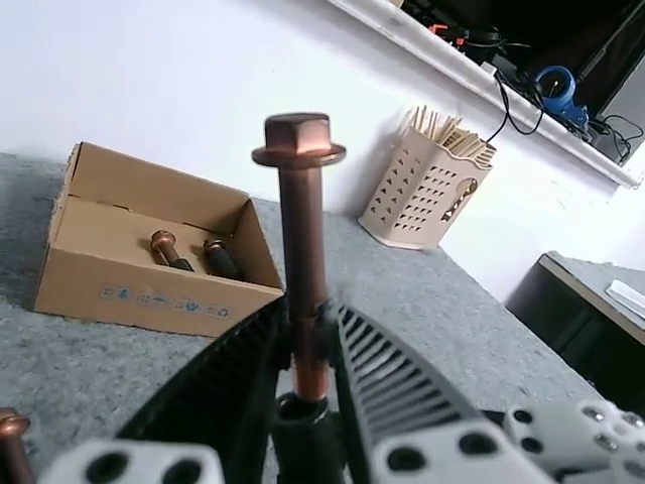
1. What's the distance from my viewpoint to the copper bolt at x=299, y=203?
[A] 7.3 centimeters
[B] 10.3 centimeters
B
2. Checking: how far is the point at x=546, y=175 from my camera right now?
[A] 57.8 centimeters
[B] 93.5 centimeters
B
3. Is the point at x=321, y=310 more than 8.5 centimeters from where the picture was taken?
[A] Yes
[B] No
A
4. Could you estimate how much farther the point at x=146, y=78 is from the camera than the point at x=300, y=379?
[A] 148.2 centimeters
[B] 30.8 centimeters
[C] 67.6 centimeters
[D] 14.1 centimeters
B
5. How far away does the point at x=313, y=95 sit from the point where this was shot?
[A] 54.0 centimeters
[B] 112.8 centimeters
A
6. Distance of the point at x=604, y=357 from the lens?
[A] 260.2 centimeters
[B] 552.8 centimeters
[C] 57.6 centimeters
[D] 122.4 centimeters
D
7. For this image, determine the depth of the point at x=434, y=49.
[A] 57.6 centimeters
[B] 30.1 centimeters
A
